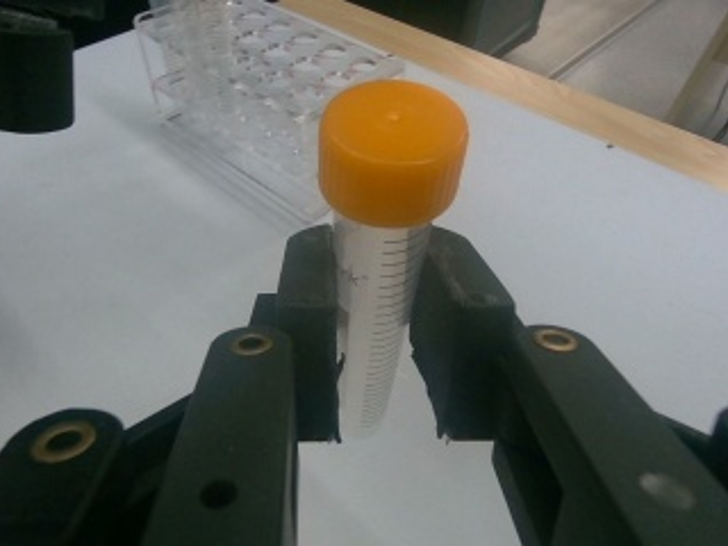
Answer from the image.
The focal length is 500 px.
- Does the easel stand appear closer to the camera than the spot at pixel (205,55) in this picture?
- Easel stand not visible
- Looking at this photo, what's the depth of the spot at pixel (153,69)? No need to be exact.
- 40 cm
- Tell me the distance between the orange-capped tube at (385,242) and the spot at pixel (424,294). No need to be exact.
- 2 cm
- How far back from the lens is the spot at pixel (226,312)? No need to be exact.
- 25 cm
